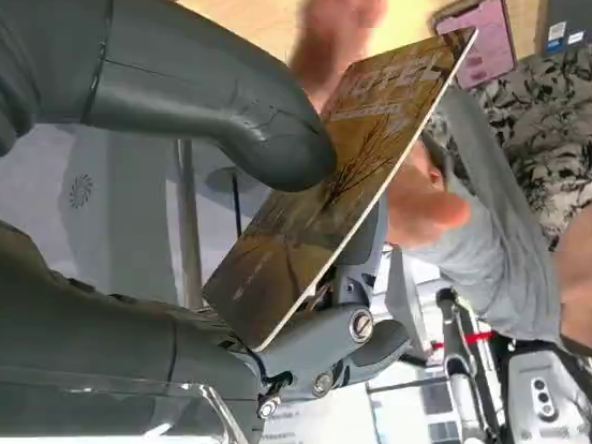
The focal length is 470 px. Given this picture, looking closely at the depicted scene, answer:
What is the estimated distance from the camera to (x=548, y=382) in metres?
1.501

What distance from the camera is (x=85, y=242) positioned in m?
1.129

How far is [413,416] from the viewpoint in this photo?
5.683 m

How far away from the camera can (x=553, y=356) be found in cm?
152.7
